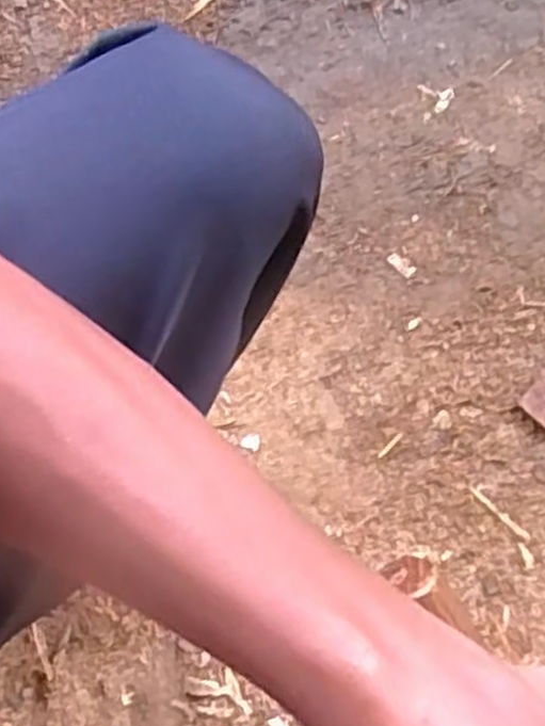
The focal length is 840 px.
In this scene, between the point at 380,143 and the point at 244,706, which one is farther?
the point at 380,143

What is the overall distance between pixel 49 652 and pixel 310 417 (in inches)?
10.19

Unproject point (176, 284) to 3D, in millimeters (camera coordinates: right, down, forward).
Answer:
(-34, -28, 293)

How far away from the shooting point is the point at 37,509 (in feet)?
0.770

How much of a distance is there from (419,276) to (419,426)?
12.9cm

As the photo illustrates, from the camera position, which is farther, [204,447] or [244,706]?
[244,706]

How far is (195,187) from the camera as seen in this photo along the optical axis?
0.949 feet

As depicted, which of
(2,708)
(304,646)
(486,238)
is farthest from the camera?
(486,238)

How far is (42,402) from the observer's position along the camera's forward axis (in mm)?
228

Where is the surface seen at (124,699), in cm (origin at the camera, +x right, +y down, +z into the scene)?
(-10.6, 23.1, 60.4)

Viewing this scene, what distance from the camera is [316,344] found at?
0.699 meters

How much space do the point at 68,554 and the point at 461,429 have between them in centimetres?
48.9

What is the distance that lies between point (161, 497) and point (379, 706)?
7.4 cm

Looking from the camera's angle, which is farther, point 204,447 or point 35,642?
point 35,642

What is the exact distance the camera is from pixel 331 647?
22.6 centimetres

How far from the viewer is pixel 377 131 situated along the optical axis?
2.605 ft

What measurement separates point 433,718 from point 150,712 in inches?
16.76

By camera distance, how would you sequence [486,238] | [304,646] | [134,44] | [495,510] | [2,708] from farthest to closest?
[486,238], [495,510], [2,708], [134,44], [304,646]

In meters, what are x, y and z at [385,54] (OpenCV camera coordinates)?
(0.112, -0.312, 0.836)

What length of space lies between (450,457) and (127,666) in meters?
0.287

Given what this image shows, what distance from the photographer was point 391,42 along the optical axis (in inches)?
32.92

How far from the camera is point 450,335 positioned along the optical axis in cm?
71.3

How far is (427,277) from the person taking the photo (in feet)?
2.384
